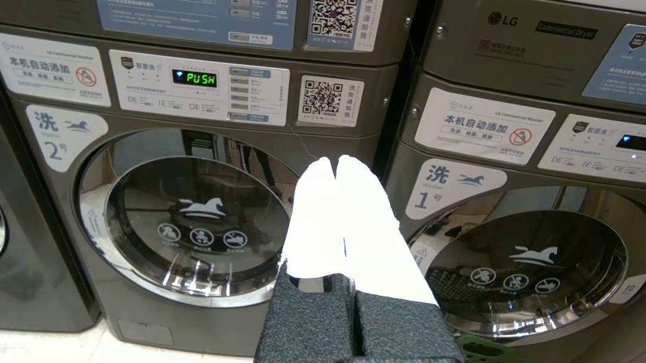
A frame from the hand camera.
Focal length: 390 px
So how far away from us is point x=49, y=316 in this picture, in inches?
44 inches
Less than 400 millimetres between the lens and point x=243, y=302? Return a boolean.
false
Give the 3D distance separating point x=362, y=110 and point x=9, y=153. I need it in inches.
28 inches
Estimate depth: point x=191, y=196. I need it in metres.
0.80 metres
